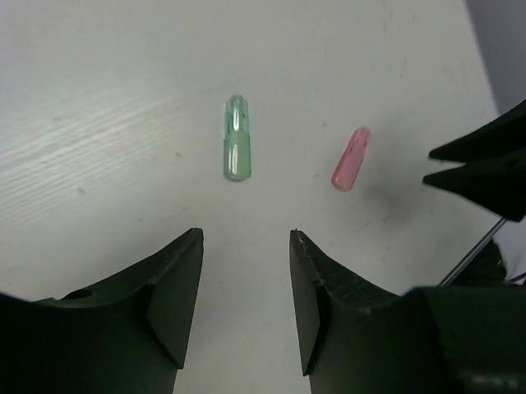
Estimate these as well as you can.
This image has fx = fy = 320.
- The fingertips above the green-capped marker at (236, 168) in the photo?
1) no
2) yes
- 1) no
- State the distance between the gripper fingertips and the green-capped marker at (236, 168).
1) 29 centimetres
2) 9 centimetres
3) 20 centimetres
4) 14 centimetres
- 3) 20 centimetres
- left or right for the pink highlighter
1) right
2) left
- 1) right
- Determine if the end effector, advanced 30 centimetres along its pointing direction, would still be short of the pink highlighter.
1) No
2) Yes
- 1) No
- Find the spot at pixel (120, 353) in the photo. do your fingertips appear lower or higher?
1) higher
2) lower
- 1) higher
